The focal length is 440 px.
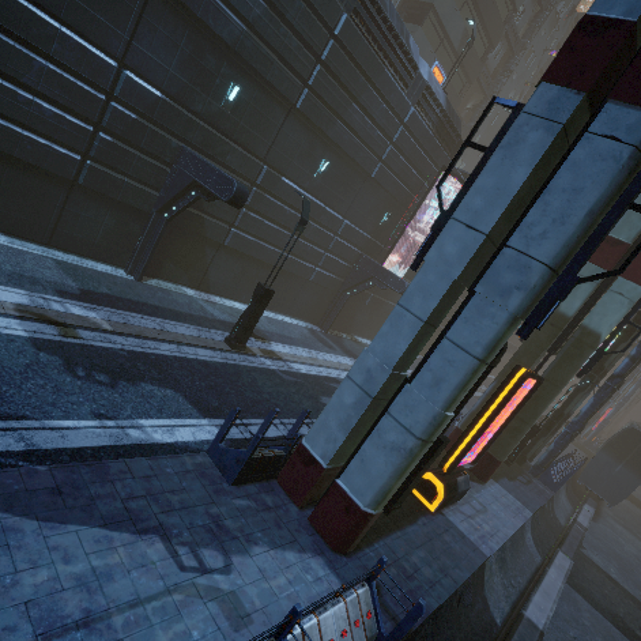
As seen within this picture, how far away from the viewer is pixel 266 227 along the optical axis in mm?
19595

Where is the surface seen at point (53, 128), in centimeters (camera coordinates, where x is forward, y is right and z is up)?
(1277, -753, 535)

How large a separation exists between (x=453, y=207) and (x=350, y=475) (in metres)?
5.54

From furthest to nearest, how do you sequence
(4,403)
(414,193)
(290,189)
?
(414,193), (290,189), (4,403)

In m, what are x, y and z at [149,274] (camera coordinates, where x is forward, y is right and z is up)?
(17.48, -6.81, 1.76)

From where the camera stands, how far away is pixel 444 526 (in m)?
12.0

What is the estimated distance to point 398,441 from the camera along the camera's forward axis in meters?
7.93

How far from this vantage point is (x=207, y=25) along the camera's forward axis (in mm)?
14056

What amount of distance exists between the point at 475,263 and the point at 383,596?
656 cm

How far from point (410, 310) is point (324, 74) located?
1311 centimetres

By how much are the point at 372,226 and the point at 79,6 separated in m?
15.9

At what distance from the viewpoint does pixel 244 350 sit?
50.8 ft

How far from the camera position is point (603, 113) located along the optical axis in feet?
23.1

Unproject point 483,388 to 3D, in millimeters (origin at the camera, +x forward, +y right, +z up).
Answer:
(42424, 16045, -6832)

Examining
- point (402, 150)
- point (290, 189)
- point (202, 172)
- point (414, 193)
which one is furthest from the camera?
point (414, 193)

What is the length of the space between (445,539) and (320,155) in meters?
15.9

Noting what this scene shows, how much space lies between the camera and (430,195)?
86.5ft

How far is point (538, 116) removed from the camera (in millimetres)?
7610

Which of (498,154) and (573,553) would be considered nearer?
(498,154)

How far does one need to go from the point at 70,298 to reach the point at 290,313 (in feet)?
43.4

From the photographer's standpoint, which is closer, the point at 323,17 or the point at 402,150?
the point at 323,17

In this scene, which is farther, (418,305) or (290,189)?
(290,189)

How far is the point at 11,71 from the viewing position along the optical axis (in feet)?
38.1
